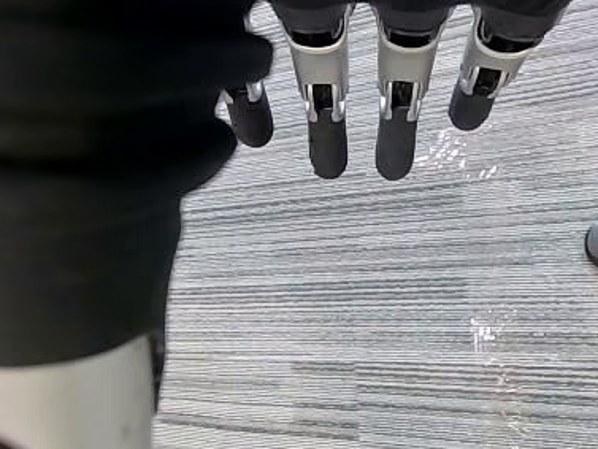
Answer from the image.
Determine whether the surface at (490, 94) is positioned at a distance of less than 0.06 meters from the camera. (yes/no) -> no
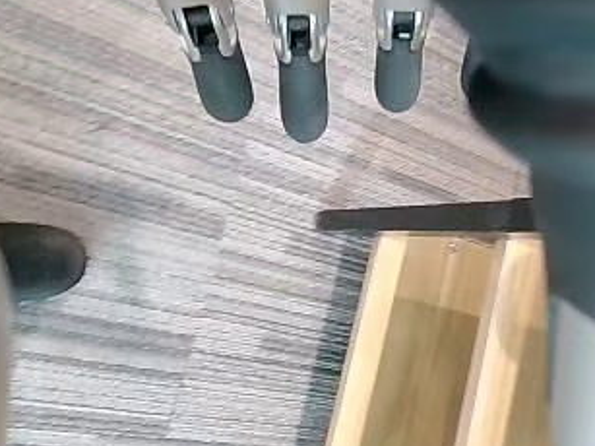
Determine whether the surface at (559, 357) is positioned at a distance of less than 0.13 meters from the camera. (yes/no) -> yes
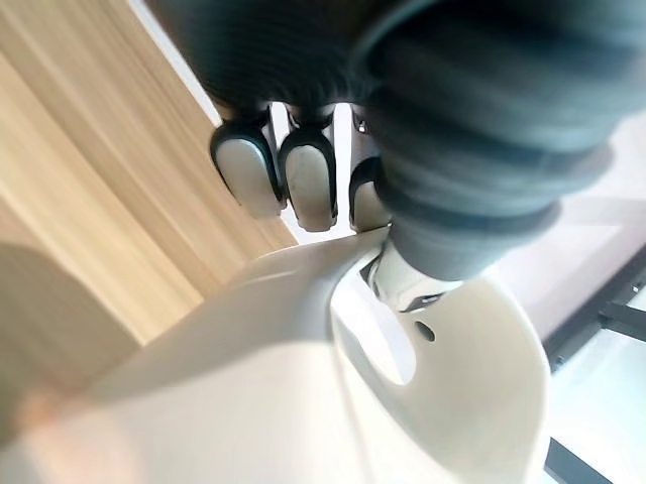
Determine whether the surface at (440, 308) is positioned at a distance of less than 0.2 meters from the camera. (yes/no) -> yes
